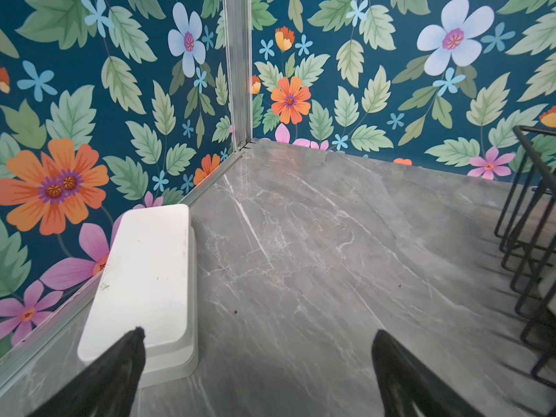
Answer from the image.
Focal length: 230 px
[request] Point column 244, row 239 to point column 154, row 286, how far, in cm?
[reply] 12.8 centimetres.
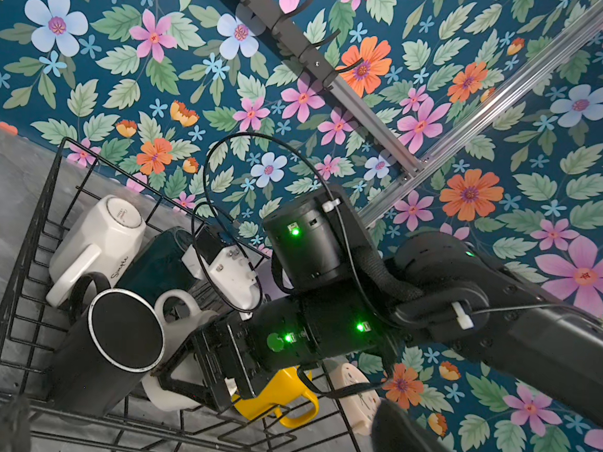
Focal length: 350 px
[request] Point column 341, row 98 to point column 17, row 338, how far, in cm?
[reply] 67.0 centimetres.
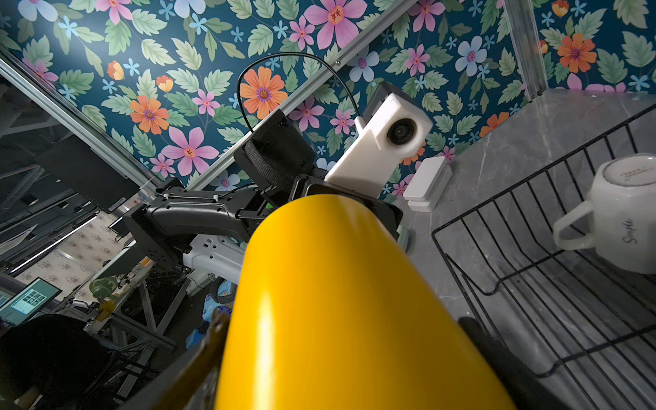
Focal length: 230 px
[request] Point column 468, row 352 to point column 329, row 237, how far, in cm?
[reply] 5.0 centimetres.
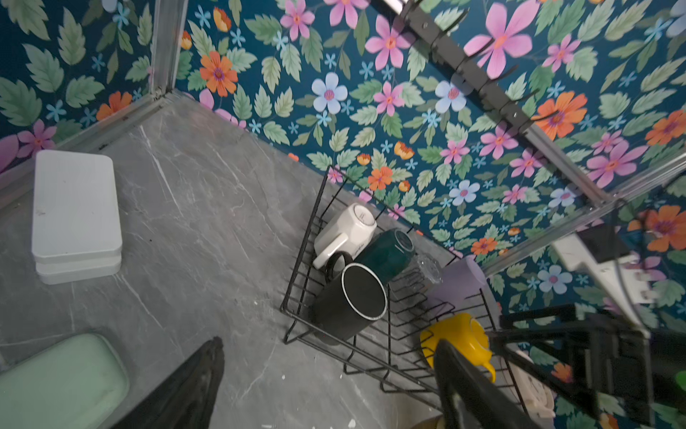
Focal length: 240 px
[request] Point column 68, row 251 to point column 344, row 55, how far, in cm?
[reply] 56.3 centimetres.
